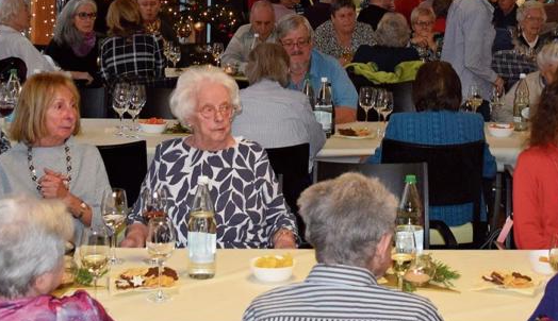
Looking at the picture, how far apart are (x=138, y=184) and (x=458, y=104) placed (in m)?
1.49

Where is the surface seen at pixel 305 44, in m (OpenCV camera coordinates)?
(0.15, -0.67, 7.47)

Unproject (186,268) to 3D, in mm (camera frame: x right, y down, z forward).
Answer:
(-278, 327, 3935)

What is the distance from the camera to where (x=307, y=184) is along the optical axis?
18.6 ft

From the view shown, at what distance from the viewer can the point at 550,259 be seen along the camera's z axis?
3857mm

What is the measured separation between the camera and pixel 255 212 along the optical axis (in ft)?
15.5

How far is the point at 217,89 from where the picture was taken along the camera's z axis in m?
4.69

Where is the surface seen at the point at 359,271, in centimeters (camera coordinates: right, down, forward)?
(18, 25, 291)

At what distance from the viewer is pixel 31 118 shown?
466 cm

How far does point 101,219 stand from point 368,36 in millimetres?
6278

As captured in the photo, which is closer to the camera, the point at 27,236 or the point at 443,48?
the point at 27,236

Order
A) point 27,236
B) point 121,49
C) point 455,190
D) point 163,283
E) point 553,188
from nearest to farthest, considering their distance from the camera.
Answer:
point 27,236, point 163,283, point 553,188, point 455,190, point 121,49

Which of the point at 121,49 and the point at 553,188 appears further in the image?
the point at 121,49

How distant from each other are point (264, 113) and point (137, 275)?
2.36m

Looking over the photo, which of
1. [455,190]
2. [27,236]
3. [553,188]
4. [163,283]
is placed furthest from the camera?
[455,190]

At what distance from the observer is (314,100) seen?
7.39 metres

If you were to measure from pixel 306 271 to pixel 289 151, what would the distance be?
1683 millimetres

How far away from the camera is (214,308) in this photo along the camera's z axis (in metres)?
3.51

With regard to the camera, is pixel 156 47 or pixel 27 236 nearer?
pixel 27 236

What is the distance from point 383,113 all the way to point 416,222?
311cm

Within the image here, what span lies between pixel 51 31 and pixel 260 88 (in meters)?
7.68

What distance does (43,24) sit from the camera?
13.3 meters

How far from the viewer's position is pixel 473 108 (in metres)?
7.40
